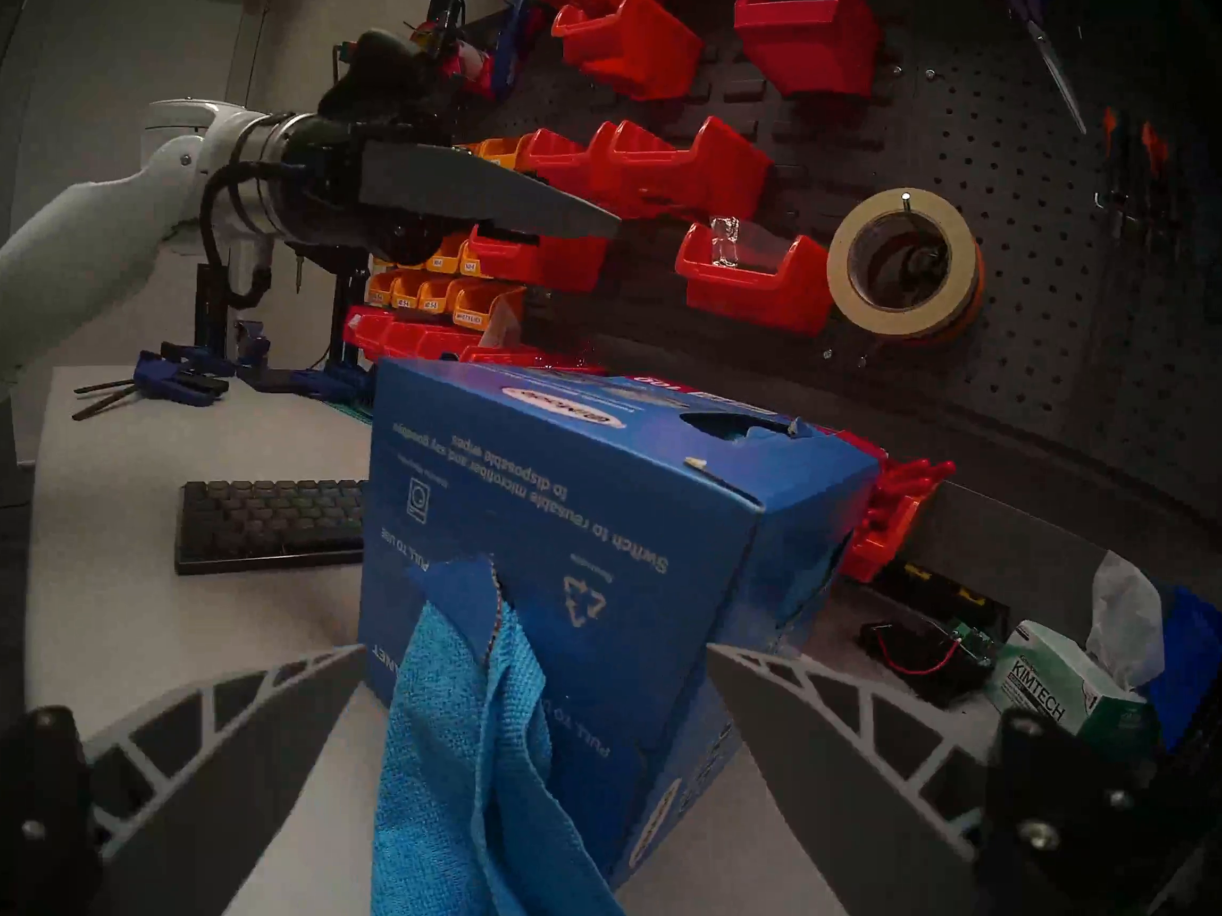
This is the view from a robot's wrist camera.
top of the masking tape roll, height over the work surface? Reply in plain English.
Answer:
Its top is 0.360 meters up.
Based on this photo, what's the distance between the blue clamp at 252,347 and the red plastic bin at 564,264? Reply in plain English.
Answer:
About 0.655 meters apart.
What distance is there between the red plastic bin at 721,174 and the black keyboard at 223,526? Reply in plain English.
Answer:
0.540 meters
